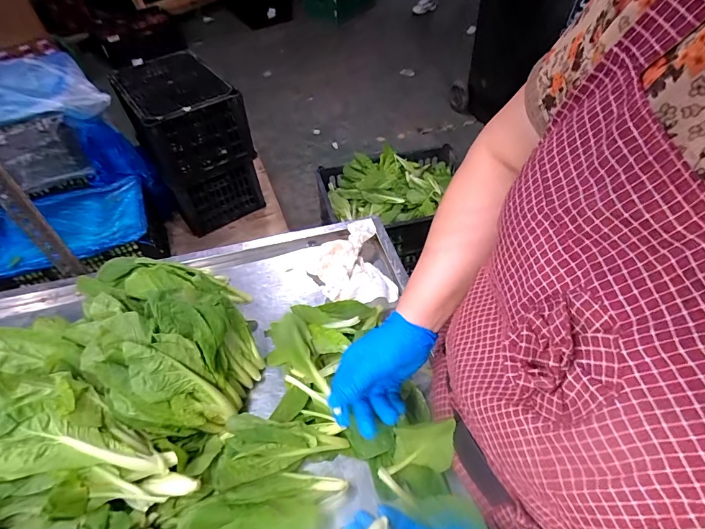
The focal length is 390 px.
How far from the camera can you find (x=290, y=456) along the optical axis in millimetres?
462

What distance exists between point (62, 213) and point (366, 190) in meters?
0.920

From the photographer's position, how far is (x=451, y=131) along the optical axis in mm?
2056

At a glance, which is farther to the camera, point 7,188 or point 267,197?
point 267,197

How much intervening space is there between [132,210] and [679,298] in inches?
52.44

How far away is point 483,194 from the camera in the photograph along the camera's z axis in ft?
1.341

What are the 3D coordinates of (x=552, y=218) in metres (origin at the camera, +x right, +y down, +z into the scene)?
(0.124, -0.028, 0.244)

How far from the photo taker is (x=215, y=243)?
4.875 feet

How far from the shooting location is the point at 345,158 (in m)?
1.983

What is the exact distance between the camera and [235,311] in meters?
0.521

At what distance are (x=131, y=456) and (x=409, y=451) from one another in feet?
1.007

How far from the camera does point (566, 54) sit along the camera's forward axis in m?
0.294

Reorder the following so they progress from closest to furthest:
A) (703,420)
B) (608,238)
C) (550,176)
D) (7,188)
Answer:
(703,420), (608,238), (550,176), (7,188)

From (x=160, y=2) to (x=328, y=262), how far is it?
195.0 cm

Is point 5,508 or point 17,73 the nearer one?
point 5,508

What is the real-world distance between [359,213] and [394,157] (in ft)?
0.717

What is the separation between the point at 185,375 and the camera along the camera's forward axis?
451mm

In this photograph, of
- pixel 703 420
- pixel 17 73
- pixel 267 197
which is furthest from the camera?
pixel 267 197

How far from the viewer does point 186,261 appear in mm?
648

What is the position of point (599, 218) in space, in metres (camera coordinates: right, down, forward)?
(0.136, -0.025, 0.216)

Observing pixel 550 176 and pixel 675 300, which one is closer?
pixel 675 300

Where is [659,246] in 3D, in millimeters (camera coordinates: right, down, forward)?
(152, -9, 195)

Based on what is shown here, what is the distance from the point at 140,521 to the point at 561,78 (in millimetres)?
558
